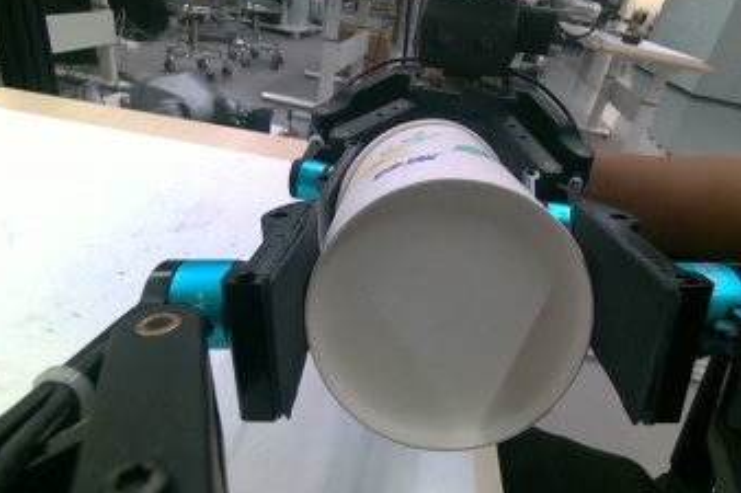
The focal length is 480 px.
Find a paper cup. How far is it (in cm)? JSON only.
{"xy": [448, 318], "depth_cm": 8.5}
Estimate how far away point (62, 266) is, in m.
0.298
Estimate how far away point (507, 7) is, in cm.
19.9
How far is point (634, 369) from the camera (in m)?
0.081
